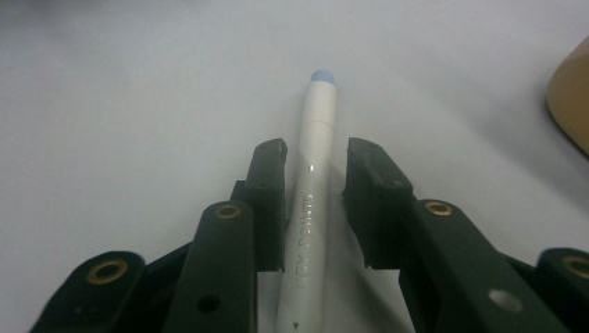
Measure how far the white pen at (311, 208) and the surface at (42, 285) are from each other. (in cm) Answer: 8.7
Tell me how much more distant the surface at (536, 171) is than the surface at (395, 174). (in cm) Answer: 3.8
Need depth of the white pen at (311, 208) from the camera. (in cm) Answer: 9.9
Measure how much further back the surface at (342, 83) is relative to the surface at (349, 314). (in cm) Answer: 4.5
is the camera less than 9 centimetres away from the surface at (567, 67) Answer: No
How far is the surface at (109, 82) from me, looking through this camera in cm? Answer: 13.3
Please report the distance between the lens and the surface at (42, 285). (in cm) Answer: 9.2
